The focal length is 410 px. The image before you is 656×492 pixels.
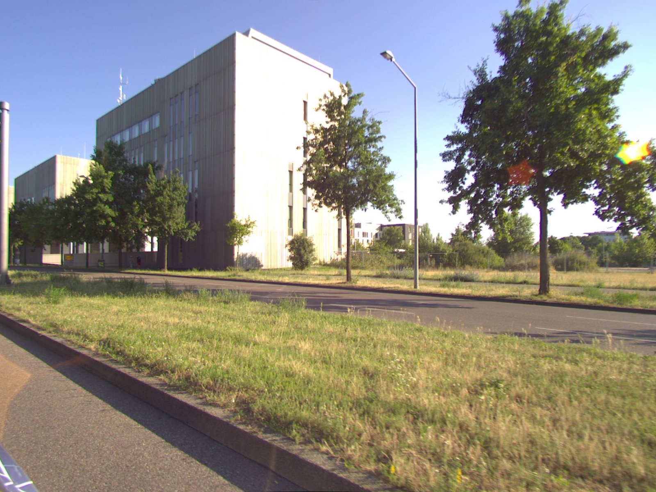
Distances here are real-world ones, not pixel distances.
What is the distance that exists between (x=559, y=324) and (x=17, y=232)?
83636 millimetres

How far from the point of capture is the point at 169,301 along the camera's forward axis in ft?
36.7

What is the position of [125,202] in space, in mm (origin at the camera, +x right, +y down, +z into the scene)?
(-20069, -4159, 39877)

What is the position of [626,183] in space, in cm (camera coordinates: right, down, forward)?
(961, -195, 1350)

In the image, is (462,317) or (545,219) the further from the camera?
(545,219)

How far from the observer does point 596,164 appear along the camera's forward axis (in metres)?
13.4

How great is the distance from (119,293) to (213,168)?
31525mm

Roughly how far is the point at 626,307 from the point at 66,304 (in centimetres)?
1663

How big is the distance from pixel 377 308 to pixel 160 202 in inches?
1081

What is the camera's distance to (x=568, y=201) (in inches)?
631

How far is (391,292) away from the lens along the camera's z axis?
61.3 ft

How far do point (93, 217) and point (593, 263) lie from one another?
5544cm

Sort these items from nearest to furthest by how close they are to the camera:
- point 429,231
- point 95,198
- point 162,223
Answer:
point 162,223 < point 95,198 < point 429,231

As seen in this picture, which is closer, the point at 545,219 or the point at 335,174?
the point at 545,219

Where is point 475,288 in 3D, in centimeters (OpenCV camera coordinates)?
(741, 206, 2083)

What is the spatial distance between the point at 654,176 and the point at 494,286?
10.8 meters

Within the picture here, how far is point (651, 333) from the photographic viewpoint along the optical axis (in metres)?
9.04

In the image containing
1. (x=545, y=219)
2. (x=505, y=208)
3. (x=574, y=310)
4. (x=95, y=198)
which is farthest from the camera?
(x=95, y=198)

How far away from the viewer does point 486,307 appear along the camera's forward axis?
45.9 feet

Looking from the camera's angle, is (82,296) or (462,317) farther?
(82,296)

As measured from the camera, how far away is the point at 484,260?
4299 cm

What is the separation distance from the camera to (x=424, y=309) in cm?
1307

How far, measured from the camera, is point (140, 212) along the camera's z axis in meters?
40.8
